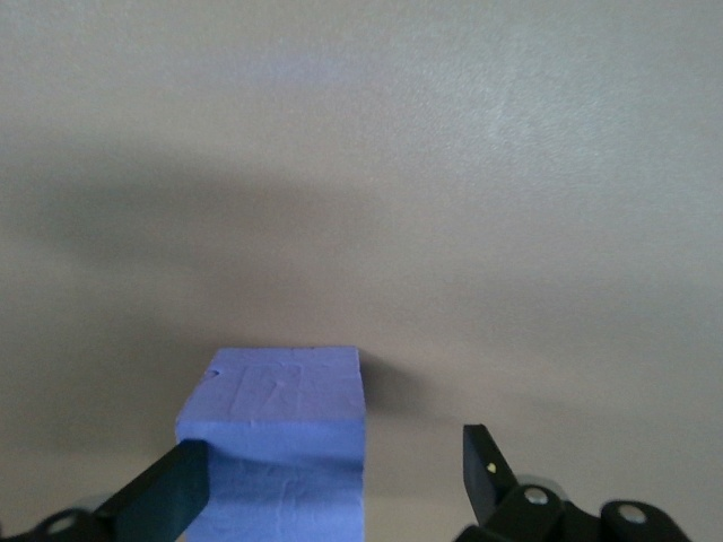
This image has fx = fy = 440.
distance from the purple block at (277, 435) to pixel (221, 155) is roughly 0.103 meters
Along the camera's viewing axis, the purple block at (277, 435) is 0.137 meters out.
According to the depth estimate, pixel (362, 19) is 0.156 meters from the camera.
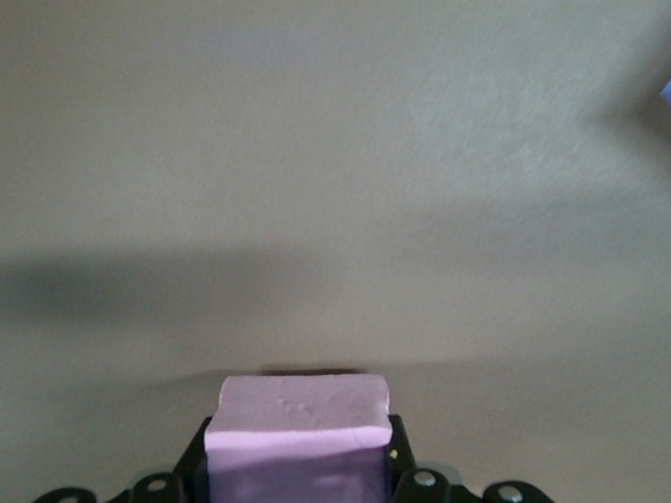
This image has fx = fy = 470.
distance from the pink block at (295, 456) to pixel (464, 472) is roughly 0.118 meters
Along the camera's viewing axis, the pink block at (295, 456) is 0.130 meters out.
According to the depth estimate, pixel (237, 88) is 0.193 meters from the camera.
